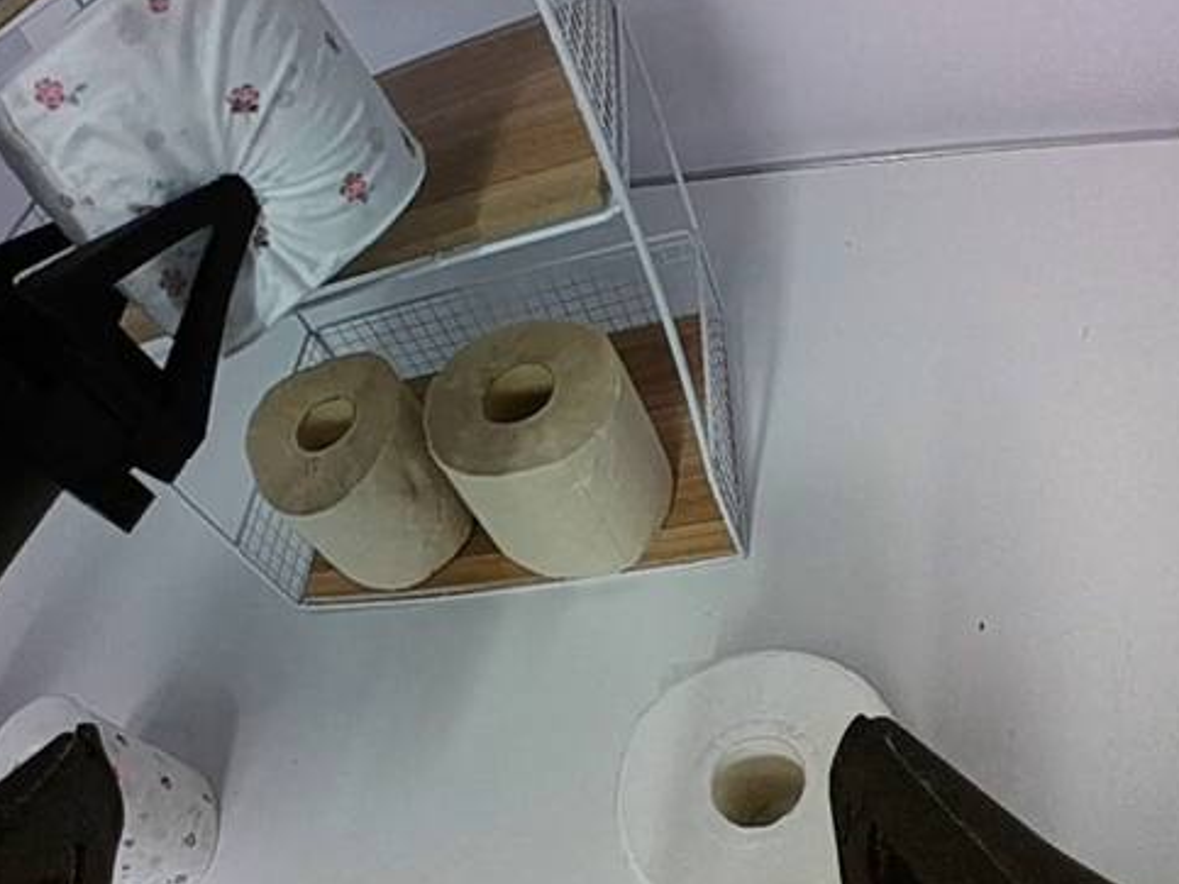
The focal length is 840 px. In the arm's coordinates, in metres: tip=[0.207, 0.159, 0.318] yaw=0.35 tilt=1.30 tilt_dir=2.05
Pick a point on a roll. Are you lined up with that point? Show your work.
Roll: pixel (213, 106)
Spot straight below the gripper: below the image
Error right in the image ≈ -0.064 m
Error up in the image ≈ 0.180 m
Image right, in the arm's axes = (cos(yaw), sin(yaw)) = (cos(0.35), sin(0.35)) = (0.939, 0.343)
Image up, in the arm's axes = (-sin(yaw), cos(yaw)) = (-0.343, 0.939)
Move = error right · image right + error up · image up = -0.064 · (0.939, 0.343) + 0.180 · (-0.343, 0.939) = (-0.122, 0.147) m
Target = tip + move = (0.207, 0.159) + (-0.122, 0.147) = (0.085, 0.306) m
Length of the move = √((-0.122)² + 0.147²) = 0.191 m
Lined up (within 0.02 m)? 0.191 ≥ 0.02, so no
